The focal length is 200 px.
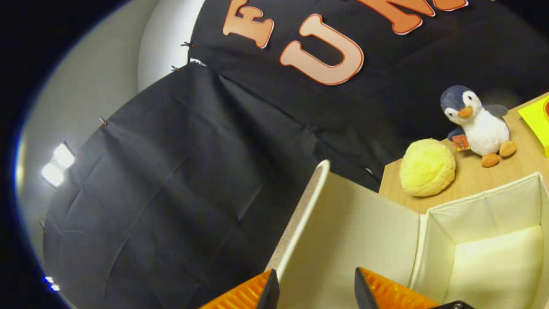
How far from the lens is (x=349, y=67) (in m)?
0.70

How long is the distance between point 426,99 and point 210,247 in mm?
1081

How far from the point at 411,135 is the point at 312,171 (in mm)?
512

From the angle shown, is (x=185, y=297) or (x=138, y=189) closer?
(x=185, y=297)

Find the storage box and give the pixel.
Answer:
(488, 249)

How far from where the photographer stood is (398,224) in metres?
0.21

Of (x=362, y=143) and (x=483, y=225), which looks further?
(x=362, y=143)

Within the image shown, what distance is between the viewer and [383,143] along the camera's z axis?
2.874 feet

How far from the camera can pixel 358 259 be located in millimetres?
176

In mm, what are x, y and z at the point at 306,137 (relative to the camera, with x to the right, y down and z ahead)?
(161, -101, 1032)

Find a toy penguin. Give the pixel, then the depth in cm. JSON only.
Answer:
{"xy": [478, 126], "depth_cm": 28.8}

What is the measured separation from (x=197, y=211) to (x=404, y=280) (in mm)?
799

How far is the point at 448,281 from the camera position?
18.5 cm

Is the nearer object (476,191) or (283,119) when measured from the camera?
(476,191)

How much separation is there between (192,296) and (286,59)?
4.066 ft

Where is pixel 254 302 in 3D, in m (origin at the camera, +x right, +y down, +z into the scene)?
(-0.016, 0.089, 0.082)

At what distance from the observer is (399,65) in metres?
0.56

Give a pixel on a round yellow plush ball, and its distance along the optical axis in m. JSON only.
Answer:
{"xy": [427, 168], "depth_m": 0.387}

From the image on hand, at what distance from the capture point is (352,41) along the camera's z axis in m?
0.60

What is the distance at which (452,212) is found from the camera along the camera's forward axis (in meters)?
0.21
